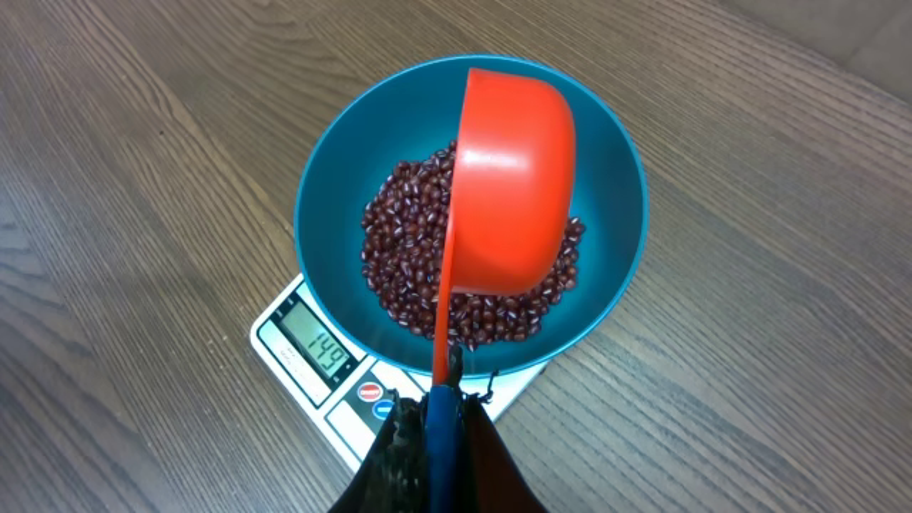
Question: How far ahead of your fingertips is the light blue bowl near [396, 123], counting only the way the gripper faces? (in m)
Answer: approximately 0.204 meters

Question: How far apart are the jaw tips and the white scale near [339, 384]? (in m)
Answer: approximately 0.204 meters

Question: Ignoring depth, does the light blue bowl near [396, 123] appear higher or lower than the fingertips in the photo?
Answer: higher

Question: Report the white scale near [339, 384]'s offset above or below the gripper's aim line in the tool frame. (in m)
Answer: 0.118 meters down

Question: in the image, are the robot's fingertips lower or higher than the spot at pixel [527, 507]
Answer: higher

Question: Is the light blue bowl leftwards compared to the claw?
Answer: yes

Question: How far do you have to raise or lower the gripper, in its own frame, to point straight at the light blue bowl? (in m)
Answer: 0.029 meters up

